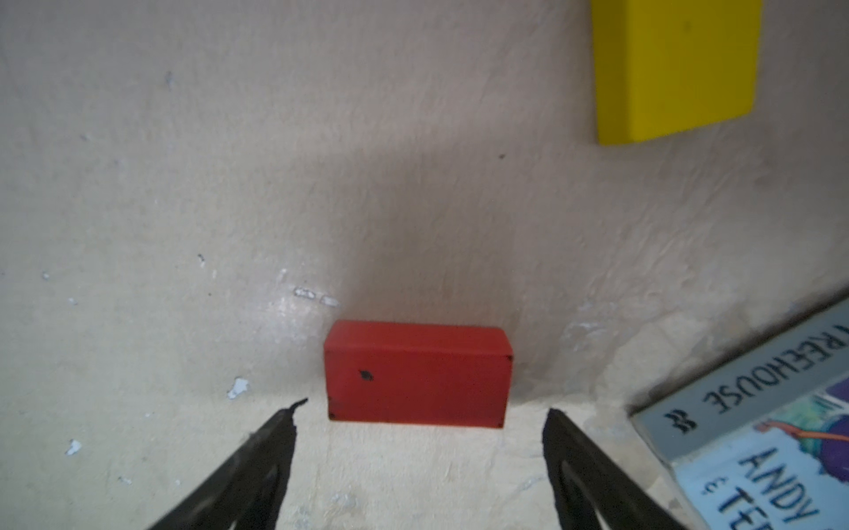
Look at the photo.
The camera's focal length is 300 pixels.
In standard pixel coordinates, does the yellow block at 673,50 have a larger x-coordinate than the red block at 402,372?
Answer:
Yes
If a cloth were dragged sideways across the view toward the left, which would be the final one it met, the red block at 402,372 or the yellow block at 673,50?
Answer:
The red block
